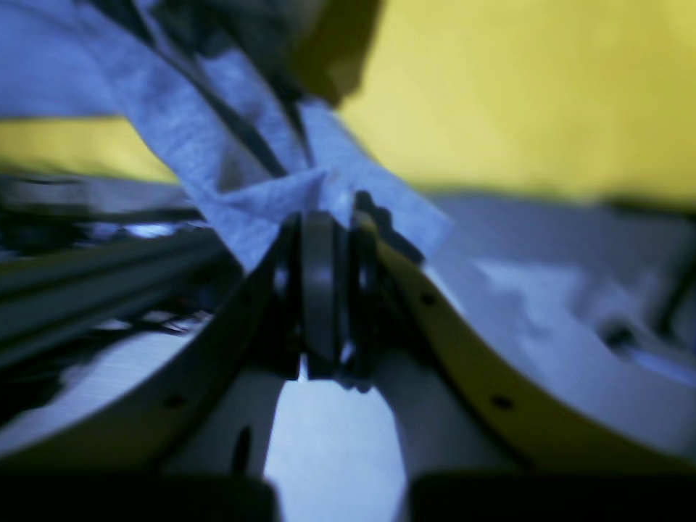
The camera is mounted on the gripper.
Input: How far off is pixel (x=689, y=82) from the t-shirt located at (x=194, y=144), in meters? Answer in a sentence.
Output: My estimate is 0.22 meters.
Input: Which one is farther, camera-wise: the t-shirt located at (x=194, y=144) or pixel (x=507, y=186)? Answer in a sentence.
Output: That's pixel (x=507, y=186).
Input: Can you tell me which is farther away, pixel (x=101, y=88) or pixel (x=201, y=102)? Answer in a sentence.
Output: Pixel (x=101, y=88) is further away.
